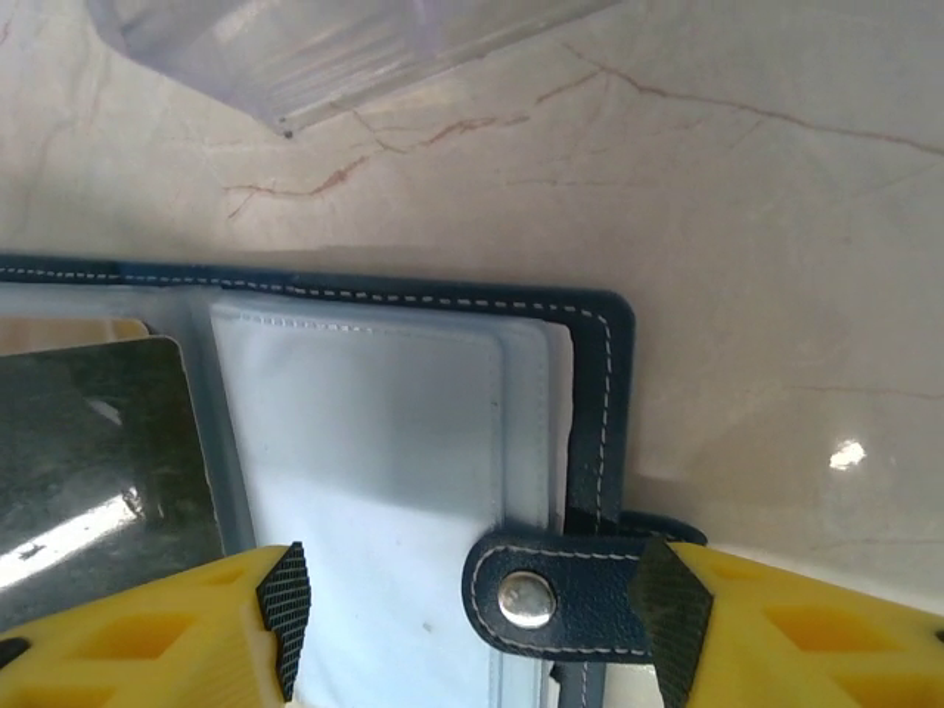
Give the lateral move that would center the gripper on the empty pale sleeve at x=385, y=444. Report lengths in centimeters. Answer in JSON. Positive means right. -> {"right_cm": -1.5}
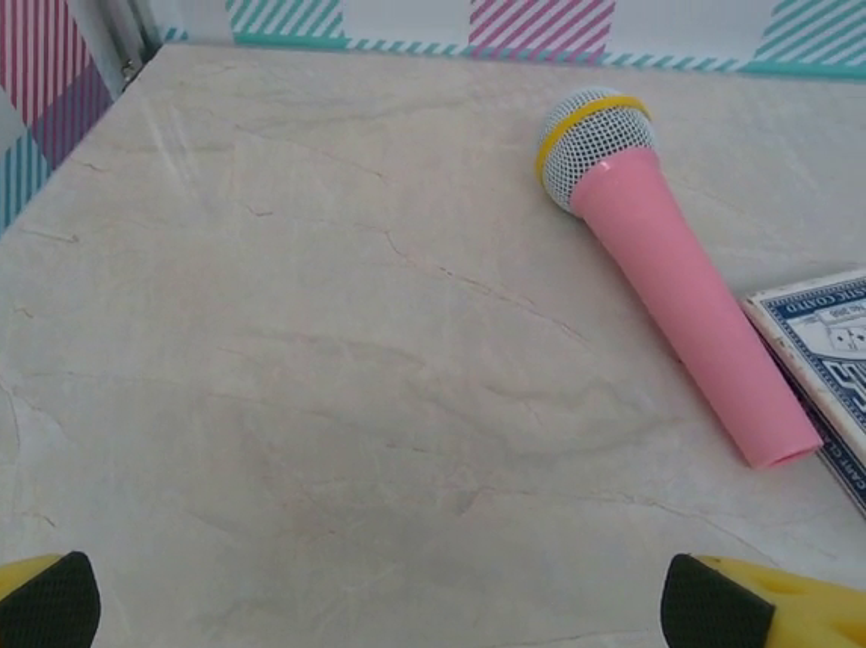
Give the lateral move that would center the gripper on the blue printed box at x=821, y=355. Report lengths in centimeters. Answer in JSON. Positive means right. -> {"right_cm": 15.6}
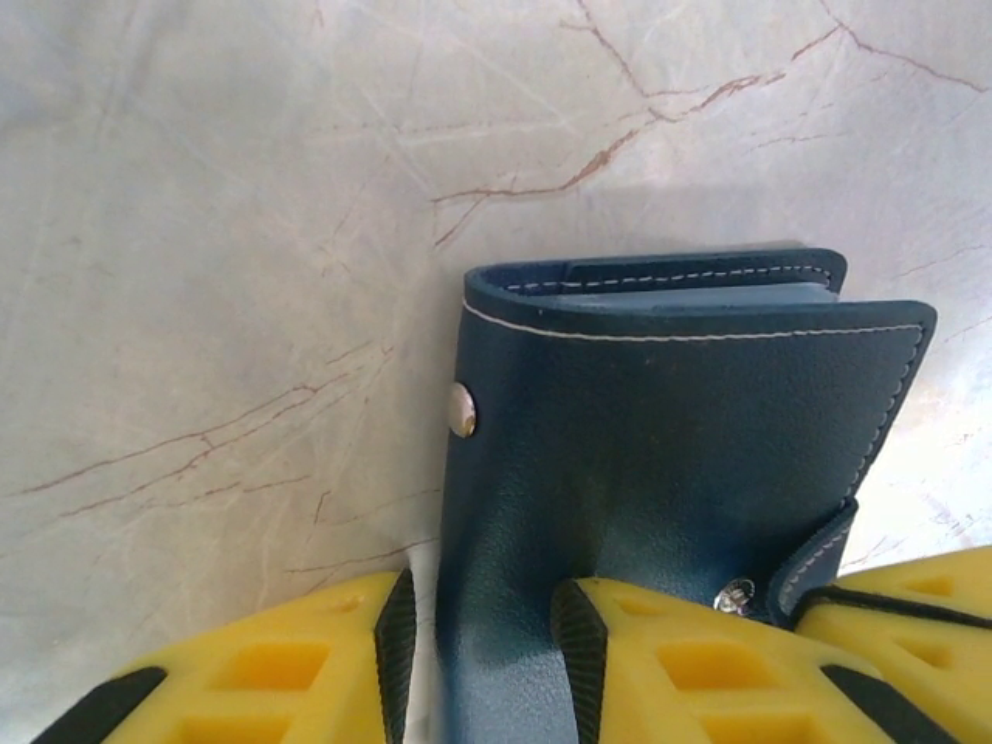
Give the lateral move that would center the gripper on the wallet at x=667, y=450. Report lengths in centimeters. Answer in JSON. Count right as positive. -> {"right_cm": 2.4}
